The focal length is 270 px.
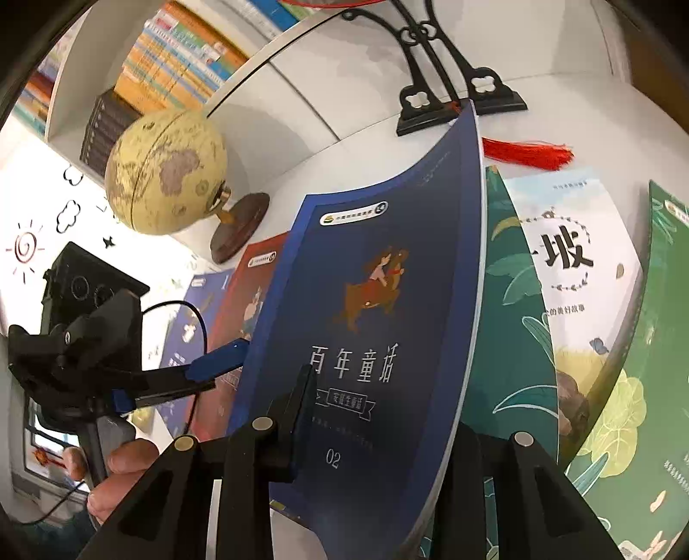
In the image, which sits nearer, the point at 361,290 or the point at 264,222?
the point at 361,290

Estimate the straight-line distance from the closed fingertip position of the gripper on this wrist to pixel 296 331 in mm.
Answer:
44

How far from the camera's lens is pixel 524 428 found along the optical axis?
7.7 cm

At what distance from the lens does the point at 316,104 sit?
295mm

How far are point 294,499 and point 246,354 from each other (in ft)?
0.323

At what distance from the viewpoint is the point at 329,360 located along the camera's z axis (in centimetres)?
13.0

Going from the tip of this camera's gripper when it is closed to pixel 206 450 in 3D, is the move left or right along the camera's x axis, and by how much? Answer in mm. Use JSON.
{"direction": "left", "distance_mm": 46}

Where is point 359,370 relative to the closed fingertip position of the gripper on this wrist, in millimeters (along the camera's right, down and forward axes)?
(4, -8, -15)

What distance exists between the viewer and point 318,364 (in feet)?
0.438

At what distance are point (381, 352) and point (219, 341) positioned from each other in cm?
20.5

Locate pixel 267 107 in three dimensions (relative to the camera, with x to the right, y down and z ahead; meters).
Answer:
(-0.118, -0.290, 0.297)

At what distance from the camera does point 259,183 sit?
42.9 cm

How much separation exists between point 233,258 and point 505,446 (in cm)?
37.9

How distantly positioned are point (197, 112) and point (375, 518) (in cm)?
42.8

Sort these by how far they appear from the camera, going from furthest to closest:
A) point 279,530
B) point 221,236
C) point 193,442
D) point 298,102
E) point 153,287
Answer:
point 153,287 > point 221,236 > point 298,102 > point 279,530 > point 193,442

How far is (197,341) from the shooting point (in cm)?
29.0

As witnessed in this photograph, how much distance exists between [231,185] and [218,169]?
157mm

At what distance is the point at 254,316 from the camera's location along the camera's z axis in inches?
8.81

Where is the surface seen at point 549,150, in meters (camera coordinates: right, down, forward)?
(0.160, -0.123, 0.137)

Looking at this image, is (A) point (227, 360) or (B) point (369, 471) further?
(A) point (227, 360)

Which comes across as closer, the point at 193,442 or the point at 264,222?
the point at 193,442

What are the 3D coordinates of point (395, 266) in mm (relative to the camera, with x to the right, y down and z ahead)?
(22, -18, 122)

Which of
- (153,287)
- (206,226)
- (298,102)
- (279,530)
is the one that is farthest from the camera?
(153,287)

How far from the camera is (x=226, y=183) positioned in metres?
0.421

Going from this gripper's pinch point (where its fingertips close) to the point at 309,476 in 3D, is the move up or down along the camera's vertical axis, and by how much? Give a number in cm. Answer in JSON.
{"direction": "down", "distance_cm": 4.2}

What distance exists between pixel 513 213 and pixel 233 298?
0.265 m

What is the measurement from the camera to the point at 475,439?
2.62 inches
